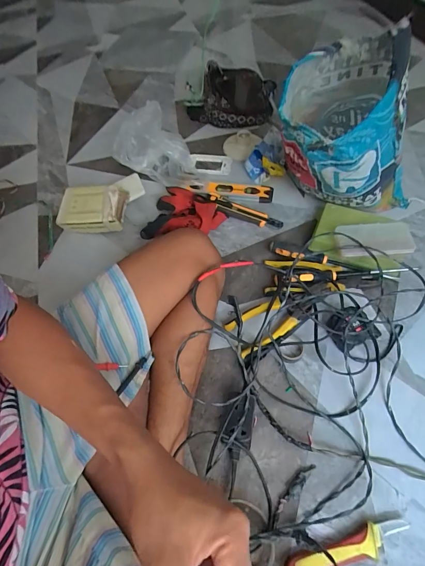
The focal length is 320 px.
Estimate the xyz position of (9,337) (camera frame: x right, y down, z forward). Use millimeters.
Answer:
(-206, 56, 329)

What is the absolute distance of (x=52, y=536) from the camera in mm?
328

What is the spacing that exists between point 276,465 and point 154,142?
662 mm

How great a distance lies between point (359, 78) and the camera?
1.864ft

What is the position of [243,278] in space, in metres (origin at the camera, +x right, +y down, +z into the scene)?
(0.061, -0.010, 0.638)

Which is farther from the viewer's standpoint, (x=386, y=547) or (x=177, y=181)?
(x=177, y=181)

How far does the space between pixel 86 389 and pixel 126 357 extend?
16.0 centimetres

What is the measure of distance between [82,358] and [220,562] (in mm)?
208

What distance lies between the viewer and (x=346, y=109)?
64.8 centimetres

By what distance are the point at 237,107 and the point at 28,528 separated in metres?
0.98

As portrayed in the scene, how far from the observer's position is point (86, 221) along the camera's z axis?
0.69m

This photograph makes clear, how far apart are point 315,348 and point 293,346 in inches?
1.40

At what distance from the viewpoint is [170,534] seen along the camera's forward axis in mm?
209

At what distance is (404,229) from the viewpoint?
23.27 inches

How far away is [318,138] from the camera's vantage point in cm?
43.7

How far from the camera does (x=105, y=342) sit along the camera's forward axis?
1.473ft

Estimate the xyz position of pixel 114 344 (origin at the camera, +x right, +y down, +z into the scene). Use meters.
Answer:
(-0.136, 0.085, 0.449)

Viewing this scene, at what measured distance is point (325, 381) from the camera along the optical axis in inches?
20.83

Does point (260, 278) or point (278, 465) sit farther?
point (260, 278)

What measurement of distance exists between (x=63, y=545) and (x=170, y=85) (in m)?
1.12

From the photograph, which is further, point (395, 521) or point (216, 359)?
point (216, 359)

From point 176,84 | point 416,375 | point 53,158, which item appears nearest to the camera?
point 416,375

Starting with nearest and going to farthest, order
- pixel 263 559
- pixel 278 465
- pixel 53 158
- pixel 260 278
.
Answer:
pixel 263 559 → pixel 278 465 → pixel 260 278 → pixel 53 158
